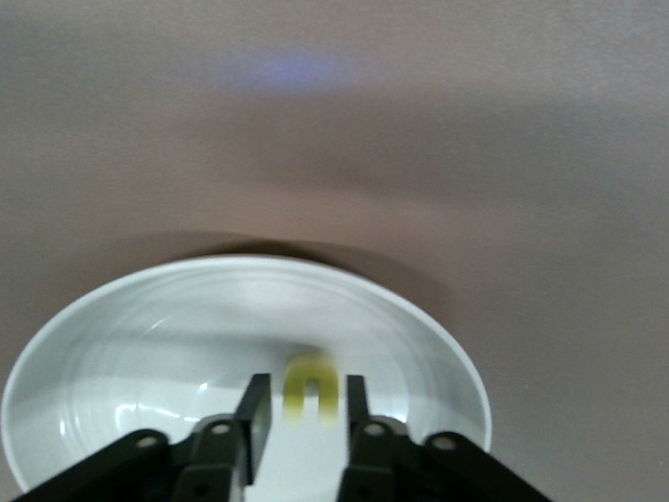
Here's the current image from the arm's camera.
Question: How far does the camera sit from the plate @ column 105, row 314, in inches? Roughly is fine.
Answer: Roughly 6 in from the viewpoint.

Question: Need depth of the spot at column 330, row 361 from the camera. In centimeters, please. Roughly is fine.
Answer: About 17 cm from the camera.

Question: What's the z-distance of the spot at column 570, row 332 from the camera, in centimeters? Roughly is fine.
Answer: 18 cm from the camera.

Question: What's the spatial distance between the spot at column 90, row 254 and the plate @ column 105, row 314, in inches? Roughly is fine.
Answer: My estimate is 1 in.

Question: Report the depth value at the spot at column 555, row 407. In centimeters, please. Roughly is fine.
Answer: Looks like 20 cm.

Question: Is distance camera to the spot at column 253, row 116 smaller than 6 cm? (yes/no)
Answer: no

